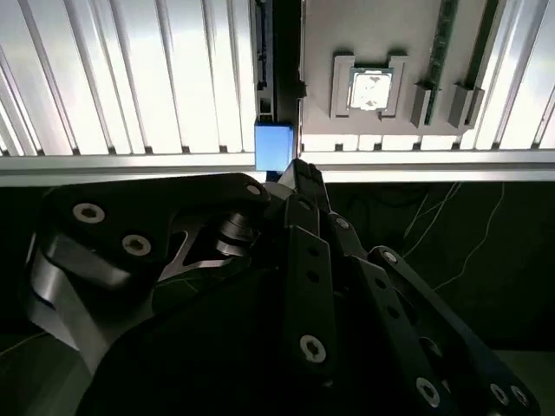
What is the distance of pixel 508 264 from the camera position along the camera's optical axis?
4.957 ft

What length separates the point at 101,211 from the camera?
7.6 cm

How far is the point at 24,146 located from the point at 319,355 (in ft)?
1.353

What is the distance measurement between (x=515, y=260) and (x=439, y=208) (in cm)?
49.1

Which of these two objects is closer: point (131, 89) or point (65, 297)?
point (65, 297)

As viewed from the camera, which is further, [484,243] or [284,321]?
[484,243]

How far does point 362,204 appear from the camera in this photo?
1340mm

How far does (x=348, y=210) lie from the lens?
1.350 metres

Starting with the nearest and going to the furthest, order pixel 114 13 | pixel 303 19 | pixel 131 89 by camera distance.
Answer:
pixel 303 19 < pixel 114 13 < pixel 131 89

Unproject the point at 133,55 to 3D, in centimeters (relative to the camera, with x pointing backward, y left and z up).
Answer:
(-31.0, 13.0, 13.7)

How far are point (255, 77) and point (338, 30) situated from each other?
14.7cm

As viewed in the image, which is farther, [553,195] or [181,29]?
[553,195]

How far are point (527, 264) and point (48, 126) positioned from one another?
1.811m

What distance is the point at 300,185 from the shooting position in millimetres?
143

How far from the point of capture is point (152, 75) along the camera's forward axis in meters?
0.319

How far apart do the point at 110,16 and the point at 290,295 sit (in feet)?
1.053

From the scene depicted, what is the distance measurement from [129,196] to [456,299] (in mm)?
1840

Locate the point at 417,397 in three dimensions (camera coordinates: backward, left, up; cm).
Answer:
(-6.4, -2.6, -3.6)

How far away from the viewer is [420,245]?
1.452 m

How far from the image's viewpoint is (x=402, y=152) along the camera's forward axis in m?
0.352

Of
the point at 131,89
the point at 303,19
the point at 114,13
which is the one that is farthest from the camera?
the point at 131,89

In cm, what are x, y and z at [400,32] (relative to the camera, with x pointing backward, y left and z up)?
(-28.9, -10.5, 14.8)

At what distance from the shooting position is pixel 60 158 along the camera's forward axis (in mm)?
363
